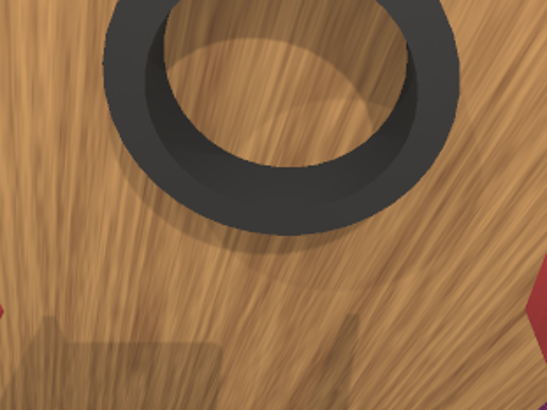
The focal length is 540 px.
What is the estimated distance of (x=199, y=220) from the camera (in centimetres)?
21.5

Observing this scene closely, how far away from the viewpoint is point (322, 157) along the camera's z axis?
0.192 metres

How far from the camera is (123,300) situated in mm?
248

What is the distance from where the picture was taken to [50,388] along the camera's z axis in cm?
29.7

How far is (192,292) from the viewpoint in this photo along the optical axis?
0.242 metres

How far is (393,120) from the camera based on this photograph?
0.174 m

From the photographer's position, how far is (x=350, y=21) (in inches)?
6.33

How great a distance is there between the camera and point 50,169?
0.204 m
